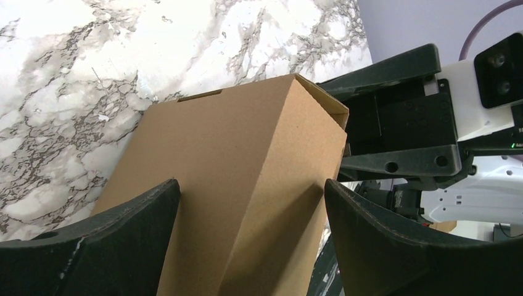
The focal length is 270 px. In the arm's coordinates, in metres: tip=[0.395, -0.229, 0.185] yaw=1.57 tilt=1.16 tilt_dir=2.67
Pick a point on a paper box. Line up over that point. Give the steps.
Paper box: pixel (245, 140)
Going straight down, the gripper lands at: (251, 184)
Gap right in the image ~ -0.013 m
Gap up in the image ~ 0.023 m
Image right, in the arm's axes = (cos(yaw), sin(yaw)) = (cos(1.57), sin(1.57)) = (0.001, 1.000)
Image up, in the arm's axes = (-sin(yaw), cos(yaw)) = (-1.000, 0.001)
Move = gap right * image right + gap up * image up = -0.013 * (0.001, 1.000) + 0.023 * (-1.000, 0.001) = (-0.023, -0.013) m
Target = tip + move = (0.395, -0.229) + (-0.023, -0.013) = (0.372, -0.242) m
Distance to move = sqrt((-0.023)**2 + (-0.013)**2) = 0.026 m
Lined up already (within 0.02 m)? 0.026 >= 0.02, so no
